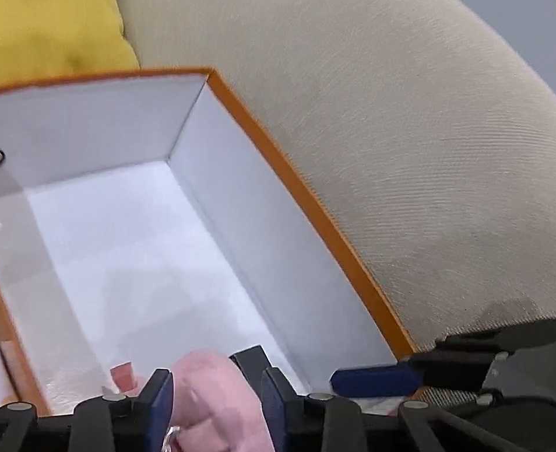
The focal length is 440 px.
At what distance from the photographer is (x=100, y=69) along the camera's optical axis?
0.41 meters

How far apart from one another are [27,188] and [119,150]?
3.56 inches

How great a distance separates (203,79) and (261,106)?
57 millimetres

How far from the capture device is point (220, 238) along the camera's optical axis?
15.35 inches

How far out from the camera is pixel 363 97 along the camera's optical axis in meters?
0.33

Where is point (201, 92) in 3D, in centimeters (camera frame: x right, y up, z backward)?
(-6.7, 12.2, -37.8)

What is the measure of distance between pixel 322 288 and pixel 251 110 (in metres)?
0.17

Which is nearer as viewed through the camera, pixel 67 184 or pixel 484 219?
pixel 484 219

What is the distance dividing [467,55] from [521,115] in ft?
0.20

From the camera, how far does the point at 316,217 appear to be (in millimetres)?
321

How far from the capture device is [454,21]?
293 millimetres

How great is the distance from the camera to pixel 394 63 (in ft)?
1.04

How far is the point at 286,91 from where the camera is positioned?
14.45 inches

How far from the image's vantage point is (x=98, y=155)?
0.36m

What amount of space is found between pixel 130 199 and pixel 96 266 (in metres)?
0.08

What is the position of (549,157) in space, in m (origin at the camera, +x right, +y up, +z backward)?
(0.191, 0.052, -0.259)

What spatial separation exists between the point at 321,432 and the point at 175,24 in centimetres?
45.5

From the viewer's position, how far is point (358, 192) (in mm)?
333

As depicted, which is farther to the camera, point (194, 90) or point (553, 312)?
point (194, 90)

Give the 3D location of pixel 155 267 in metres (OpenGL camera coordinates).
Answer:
(-0.100, -0.034, -0.343)

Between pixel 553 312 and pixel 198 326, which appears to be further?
pixel 198 326
